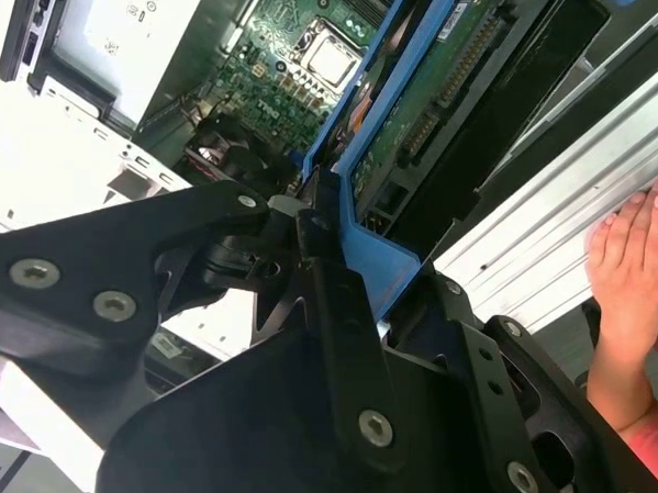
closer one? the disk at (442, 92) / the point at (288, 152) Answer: the disk at (442, 92)
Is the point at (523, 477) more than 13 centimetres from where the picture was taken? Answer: no
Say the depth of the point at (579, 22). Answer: 10.4 centimetres
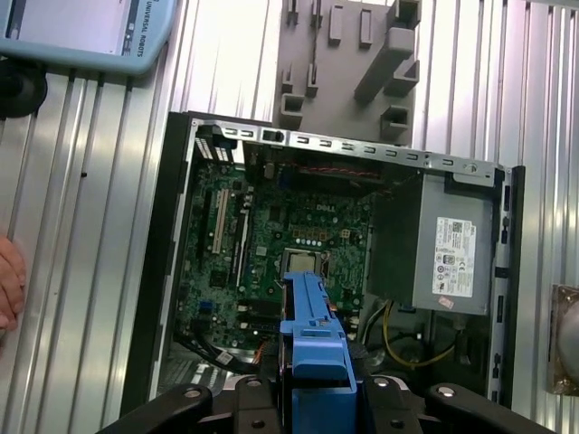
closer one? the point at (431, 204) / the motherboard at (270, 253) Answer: the point at (431, 204)
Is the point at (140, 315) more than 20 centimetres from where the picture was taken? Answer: yes
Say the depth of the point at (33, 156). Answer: 49.0 centimetres
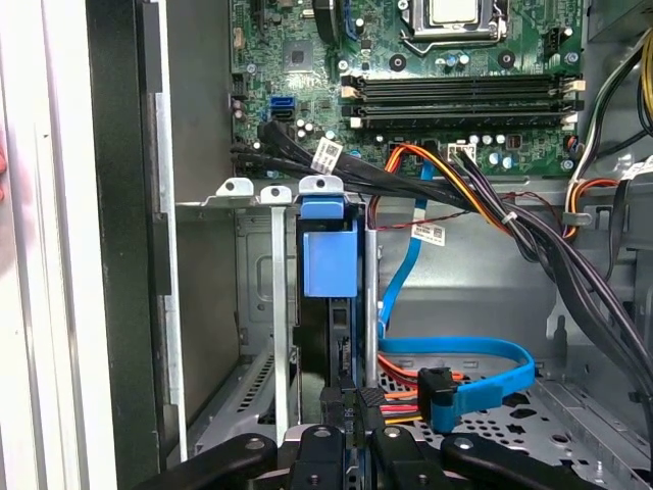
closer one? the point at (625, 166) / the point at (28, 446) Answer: the point at (625, 166)
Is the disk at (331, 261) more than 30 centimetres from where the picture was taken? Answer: no
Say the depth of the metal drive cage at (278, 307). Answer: 16.7 centimetres
